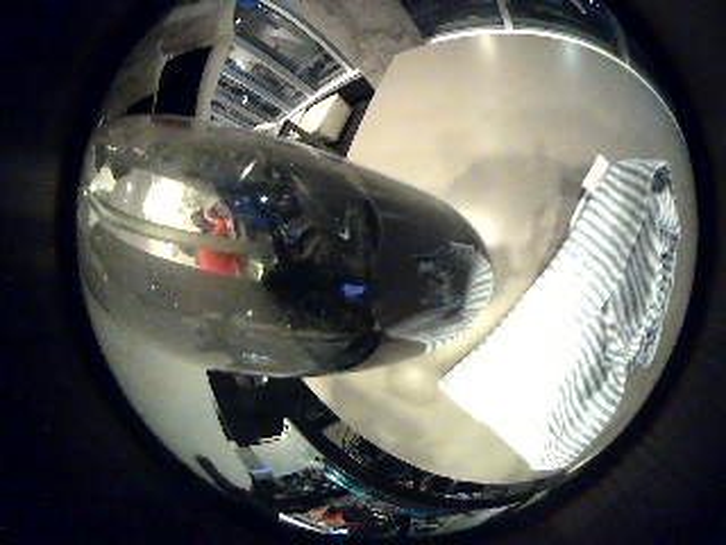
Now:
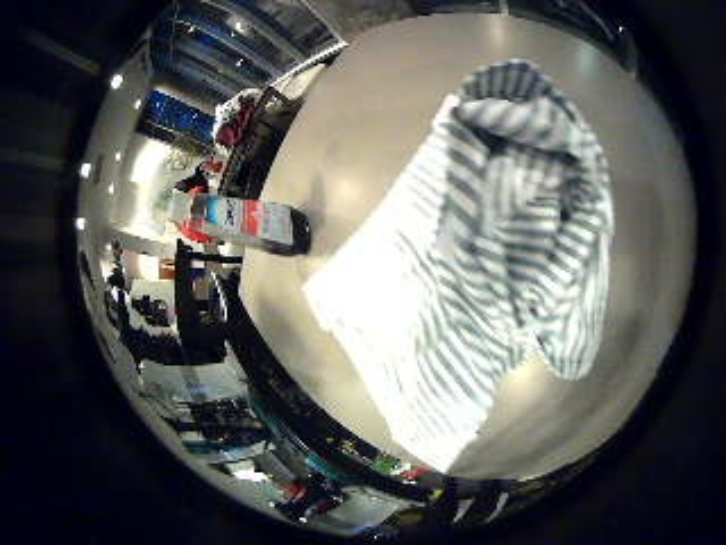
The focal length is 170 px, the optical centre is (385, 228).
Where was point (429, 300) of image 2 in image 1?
[587, 357]
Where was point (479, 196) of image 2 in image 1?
moved
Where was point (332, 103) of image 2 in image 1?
[403, 135]
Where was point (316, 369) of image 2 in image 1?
[433, 445]
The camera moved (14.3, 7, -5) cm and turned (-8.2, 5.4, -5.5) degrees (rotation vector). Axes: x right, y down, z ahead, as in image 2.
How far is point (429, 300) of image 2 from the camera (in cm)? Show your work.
In image 1: (587, 357)
Lens distortion: too large to triangulate
Depth ≈ 15.0 cm
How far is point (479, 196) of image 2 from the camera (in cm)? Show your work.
In image 1: it moved, so can't triangulate
Depth ≈ 9.1 cm
